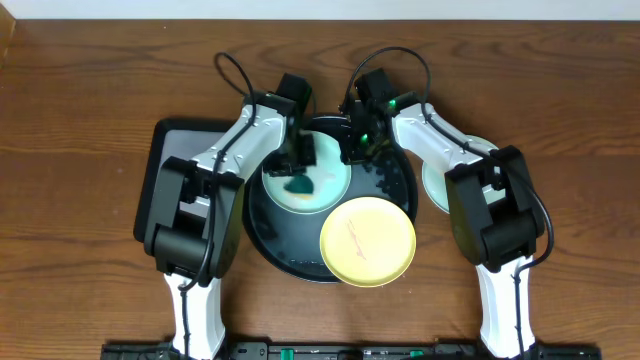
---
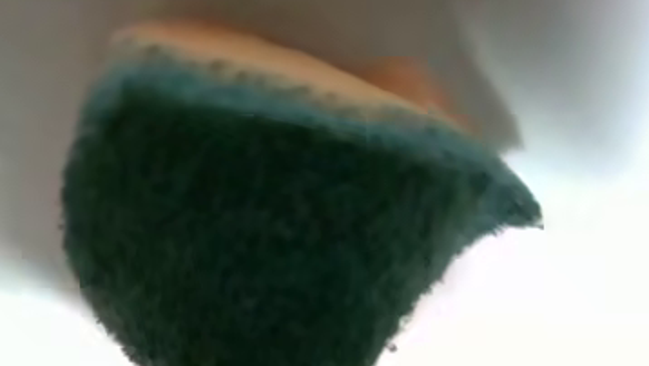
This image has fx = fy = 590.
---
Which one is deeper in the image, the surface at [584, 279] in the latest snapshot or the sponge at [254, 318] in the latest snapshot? The surface at [584, 279] in the latest snapshot is further away.
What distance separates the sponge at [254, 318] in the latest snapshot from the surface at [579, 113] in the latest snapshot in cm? It's about 6.3 cm.
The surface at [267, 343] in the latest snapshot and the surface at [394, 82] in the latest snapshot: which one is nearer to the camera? The surface at [267, 343] in the latest snapshot.
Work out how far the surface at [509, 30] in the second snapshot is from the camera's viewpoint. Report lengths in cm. Looks like 9.0 cm.
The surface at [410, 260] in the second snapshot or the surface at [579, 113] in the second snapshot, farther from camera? The surface at [579, 113] in the second snapshot, I'd say.
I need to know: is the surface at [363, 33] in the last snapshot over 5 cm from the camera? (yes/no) yes
